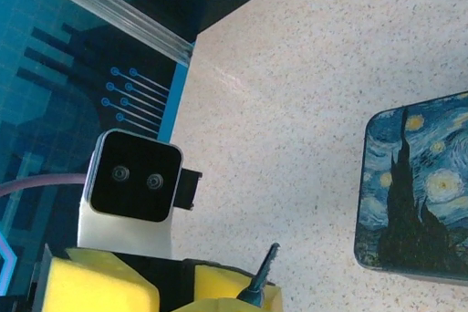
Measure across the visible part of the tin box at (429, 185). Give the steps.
Real size ≈ 12.7 cm
Endpoints: (429, 101), (429, 276)
Apparent size = 276 - 101 = 175 px
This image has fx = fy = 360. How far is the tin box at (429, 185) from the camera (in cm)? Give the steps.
Depth = focal length * real size / apparent size = 360 * 12.7 / 175 = 26.1 cm
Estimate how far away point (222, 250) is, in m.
0.514
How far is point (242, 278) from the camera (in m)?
0.141
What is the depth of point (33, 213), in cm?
66.4
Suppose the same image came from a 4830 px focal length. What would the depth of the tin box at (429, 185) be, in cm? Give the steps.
Depth = focal length * real size / apparent size = 4830 * 12.7 / 175 = 350.5 cm
